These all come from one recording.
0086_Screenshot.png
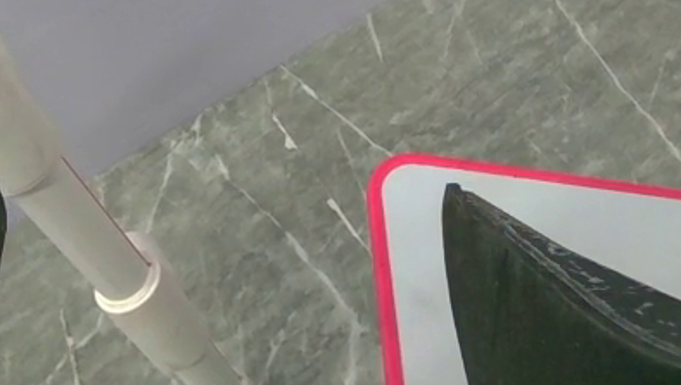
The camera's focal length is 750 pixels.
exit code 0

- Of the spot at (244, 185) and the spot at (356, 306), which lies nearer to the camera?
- the spot at (356, 306)
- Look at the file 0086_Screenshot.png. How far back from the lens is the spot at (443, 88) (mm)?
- 594 mm
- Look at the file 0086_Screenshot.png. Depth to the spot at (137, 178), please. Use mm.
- 633 mm
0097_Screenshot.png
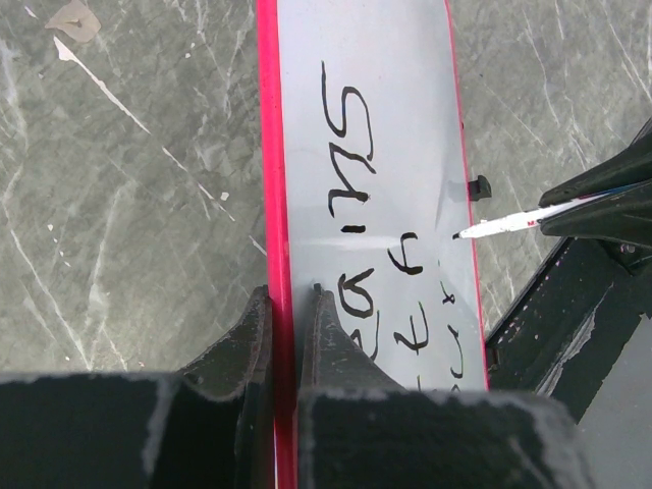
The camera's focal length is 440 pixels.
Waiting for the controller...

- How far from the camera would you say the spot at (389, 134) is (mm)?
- 229 mm
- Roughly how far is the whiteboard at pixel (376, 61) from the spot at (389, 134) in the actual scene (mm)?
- 37 mm
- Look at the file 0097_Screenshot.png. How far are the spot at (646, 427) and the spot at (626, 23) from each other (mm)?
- 455 mm
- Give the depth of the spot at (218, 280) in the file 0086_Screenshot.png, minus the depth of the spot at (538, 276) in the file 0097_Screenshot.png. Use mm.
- 109 mm
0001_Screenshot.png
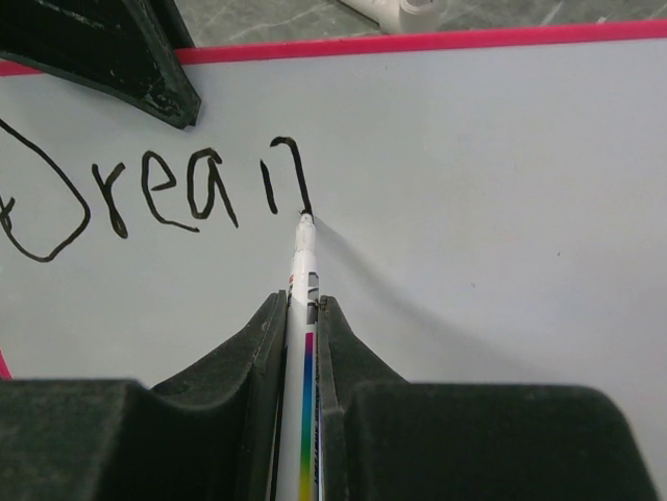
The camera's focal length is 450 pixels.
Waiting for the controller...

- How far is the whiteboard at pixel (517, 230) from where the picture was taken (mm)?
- 179 mm
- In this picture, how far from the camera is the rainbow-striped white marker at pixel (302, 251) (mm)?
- 164 mm
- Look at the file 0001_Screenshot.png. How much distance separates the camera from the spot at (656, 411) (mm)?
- 203 mm
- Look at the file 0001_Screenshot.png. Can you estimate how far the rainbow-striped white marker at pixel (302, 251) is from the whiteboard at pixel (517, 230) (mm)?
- 85 mm
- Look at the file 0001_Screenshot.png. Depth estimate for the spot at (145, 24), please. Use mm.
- 148 mm
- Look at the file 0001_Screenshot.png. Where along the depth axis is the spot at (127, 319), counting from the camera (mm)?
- 220 mm
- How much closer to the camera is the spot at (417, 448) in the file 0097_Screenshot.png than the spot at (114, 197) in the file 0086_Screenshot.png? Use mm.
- 593 mm
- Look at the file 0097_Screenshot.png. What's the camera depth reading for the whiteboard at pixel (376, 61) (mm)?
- 224 mm
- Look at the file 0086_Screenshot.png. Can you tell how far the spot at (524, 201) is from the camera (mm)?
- 342 mm
